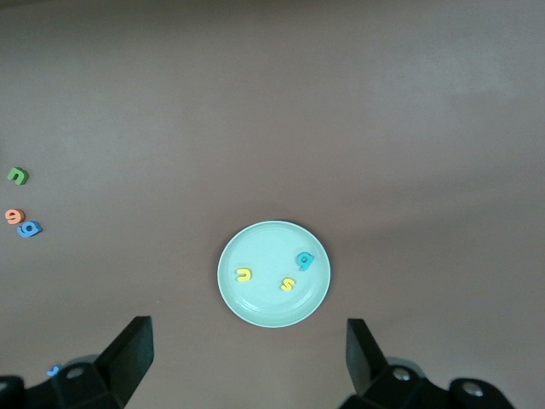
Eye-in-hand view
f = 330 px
<question>What's the 3D distance point [461, 151] to the green plate near [264, 299]? Roughly is fine.</question>
<answer>438 mm</answer>
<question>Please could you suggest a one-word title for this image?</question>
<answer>Letters</answer>
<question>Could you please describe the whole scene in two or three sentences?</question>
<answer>A round, pale turquoise plate sits on a plain grayish-brown surface, holding two yellow letter-shaped pieces and one blue one. More colorful letter-shaped pieces, including green, orange and blue ones, lie toward the left side of the picture. Two dark gripper fingers reach in from the bottom corners, with a small blue piece partly visible near the left one.</answer>
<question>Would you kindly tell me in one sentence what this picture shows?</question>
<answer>The picture shows a robot gripper's view of a light turquoise plate with small colorful letter-shaped pieces on it, and more such pieces scattered to the left on a plain surface.</answer>
